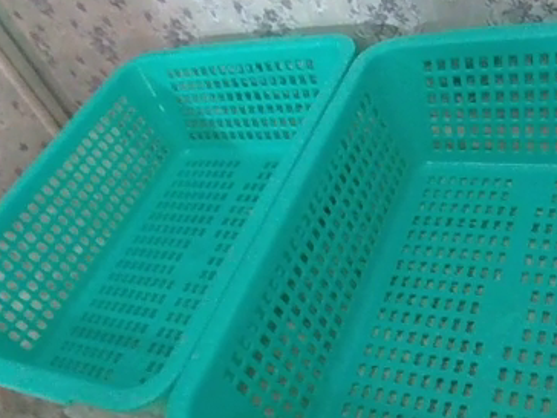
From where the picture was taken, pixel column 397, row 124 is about 48.6 cm away.
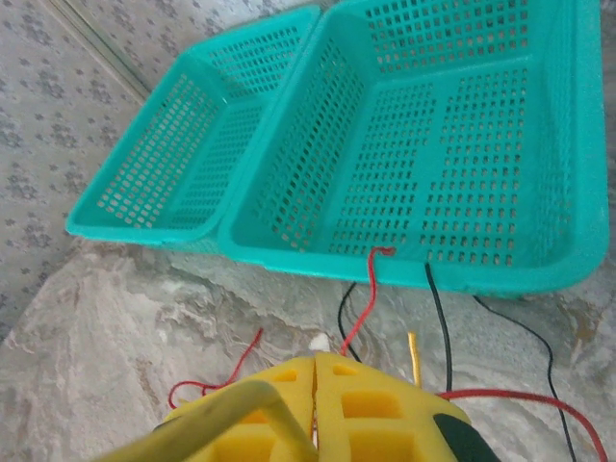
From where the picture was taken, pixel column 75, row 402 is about 43.2 cm away.
